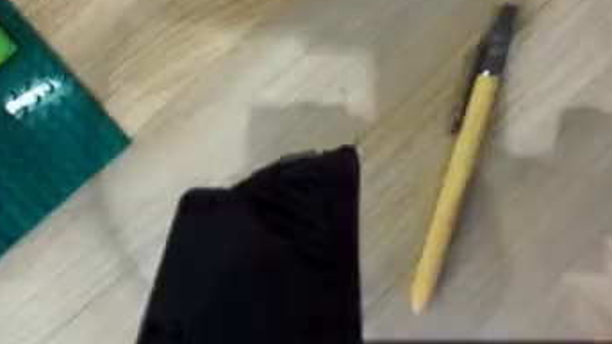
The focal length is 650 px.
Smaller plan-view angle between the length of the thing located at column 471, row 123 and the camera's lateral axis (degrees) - 74°
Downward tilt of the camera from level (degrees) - 81°
